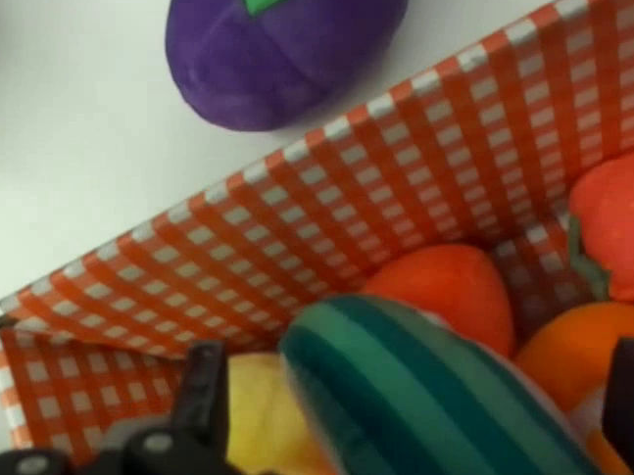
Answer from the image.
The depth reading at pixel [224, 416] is 14.4 cm.
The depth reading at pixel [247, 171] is 16.5 cm.
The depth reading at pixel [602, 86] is 17.4 cm.
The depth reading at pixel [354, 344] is 15.6 cm.
